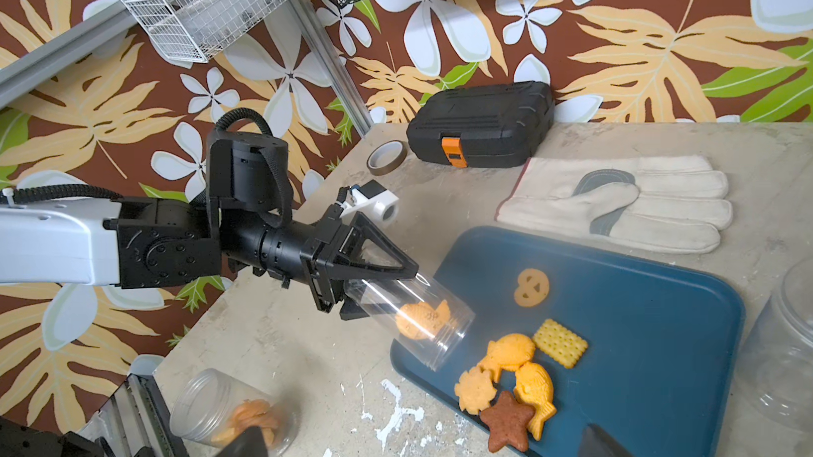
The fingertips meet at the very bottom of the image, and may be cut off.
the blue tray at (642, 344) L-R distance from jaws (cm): right 20.7
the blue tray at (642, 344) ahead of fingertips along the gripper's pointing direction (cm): 18.6
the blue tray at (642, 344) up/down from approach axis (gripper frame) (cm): down 12.3
